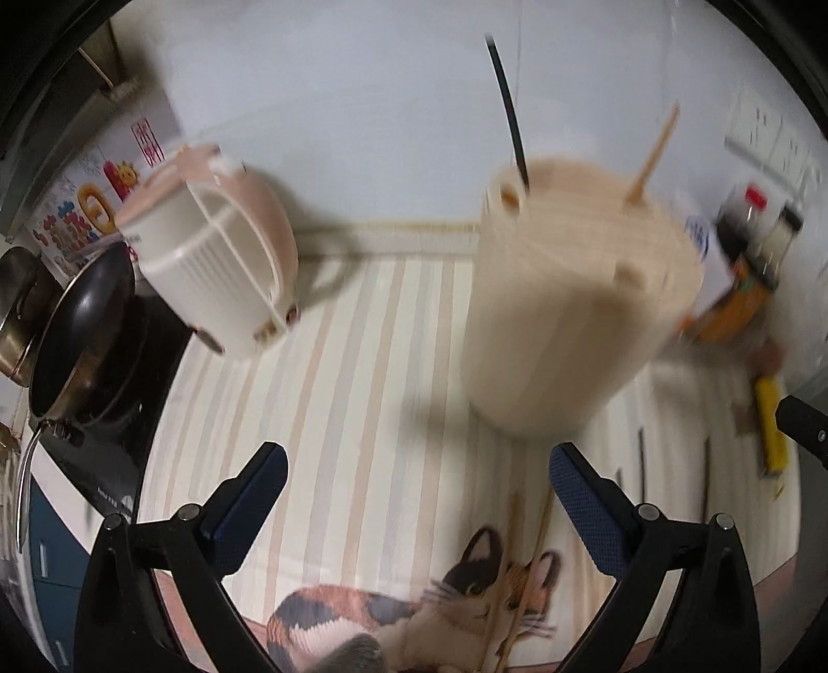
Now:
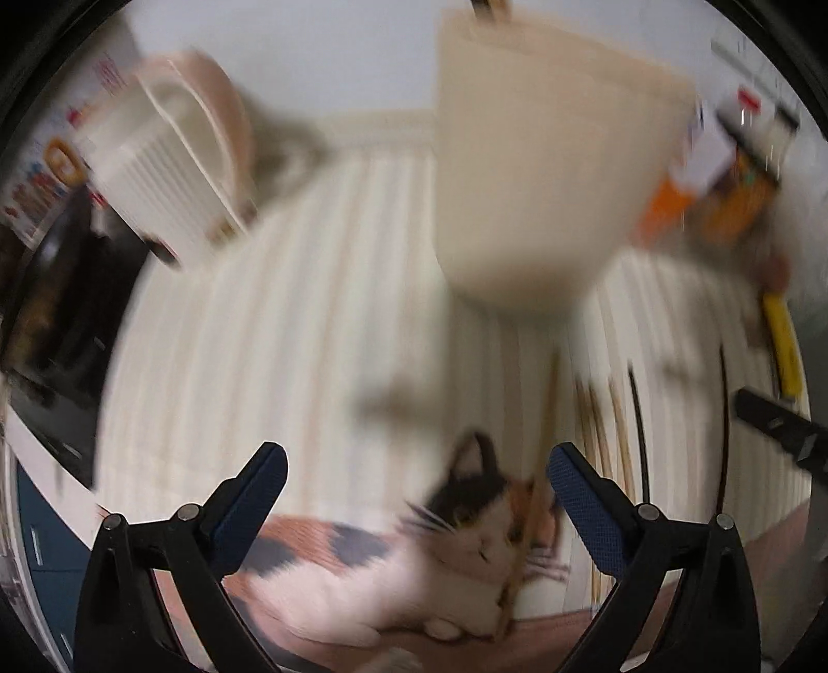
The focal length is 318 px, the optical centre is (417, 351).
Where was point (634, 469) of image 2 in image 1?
hidden
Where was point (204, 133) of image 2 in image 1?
[252, 243]
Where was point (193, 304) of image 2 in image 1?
[240, 393]
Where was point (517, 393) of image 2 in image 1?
[522, 497]
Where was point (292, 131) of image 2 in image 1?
[329, 227]
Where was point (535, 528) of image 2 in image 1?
[529, 599]
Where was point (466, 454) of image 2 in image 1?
[478, 543]
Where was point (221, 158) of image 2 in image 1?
[268, 266]
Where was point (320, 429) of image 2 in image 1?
[360, 520]
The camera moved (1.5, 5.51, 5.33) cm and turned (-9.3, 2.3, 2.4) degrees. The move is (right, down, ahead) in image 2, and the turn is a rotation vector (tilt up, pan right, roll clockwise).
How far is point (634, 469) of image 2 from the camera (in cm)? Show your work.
Same point in image 1: hidden, so can't triangulate
Depth by eye: about 19.6 cm
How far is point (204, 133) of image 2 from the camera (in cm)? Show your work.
Same point in image 1: (252, 243)
Lens distortion: too large to triangulate
Depth by eye: about 18.1 cm
